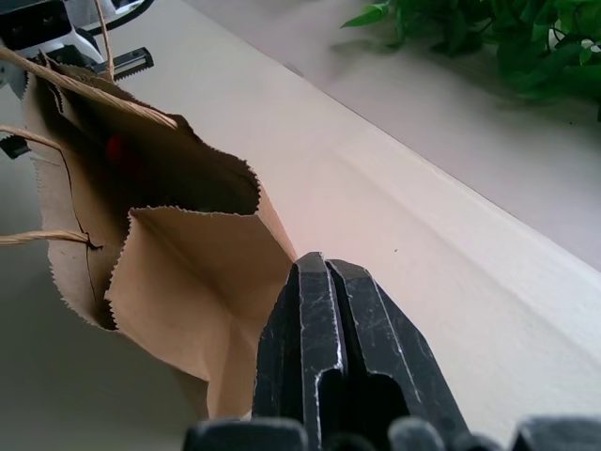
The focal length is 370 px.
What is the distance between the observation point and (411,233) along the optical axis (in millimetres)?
255

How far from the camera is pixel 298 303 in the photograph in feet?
0.222

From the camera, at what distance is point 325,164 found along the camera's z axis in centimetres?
30.1

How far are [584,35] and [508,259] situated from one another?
0.620ft

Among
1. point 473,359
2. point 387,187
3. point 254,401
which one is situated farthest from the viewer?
point 387,187

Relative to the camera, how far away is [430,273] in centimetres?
23.5

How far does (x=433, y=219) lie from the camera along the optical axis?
0.261 meters

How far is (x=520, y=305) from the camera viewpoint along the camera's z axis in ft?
0.710

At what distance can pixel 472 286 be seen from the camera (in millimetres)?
226

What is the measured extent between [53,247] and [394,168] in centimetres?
23.8

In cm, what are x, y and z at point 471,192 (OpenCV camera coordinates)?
(12.8, -2.4, 26.7)

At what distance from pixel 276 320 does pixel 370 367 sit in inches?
0.74

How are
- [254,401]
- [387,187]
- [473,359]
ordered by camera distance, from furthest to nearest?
[387,187] > [473,359] > [254,401]

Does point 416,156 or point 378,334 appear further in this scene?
point 416,156

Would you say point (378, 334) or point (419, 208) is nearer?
point (378, 334)

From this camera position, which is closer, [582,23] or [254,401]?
[254,401]

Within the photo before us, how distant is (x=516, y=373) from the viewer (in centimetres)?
19.5

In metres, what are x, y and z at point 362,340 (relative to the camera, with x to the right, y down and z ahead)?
(0.011, 0.019, 0.062)

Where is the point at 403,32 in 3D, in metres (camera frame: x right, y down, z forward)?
(0.114, -0.204, 0.388)

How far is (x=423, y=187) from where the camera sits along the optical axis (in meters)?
0.276

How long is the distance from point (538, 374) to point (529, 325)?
2.7 cm

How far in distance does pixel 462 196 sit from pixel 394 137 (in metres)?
0.077

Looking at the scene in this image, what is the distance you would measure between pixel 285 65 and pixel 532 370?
345mm
